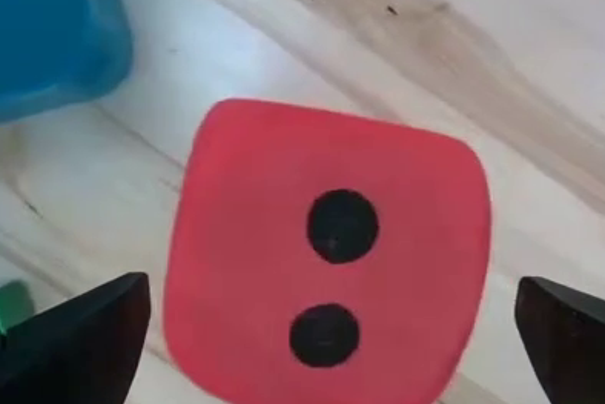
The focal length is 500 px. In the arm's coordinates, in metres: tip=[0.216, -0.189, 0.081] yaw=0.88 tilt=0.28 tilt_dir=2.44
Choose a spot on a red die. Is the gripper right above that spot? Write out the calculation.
Red die: at (326, 263)
Where the gripper would land: (332, 282)
Error right in the image ≈ -0.002 m
Error up in the image ≈ 0.005 m
Image right, in the arm's axes = (cos(yaw), sin(yaw)) = (cos(0.88), sin(0.88)) = (0.637, 0.771)
Image up, in the arm's axes = (-sin(yaw), cos(yaw)) = (-0.771, 0.637)
Move = error right × image right + error up × image up = -0.002 × (0.637, 0.771) + 0.005 × (-0.771, 0.637) = (-0.005, 0.002) m
New position = tip + move = (0.216, -0.189) + (-0.005, 0.002) = (0.211, -0.187) m
Length of the move = √((-0.005)² + 0.002²) = 0.005 m
Lined up (within 0.02 m)? 0.005 < 0.02, so yes
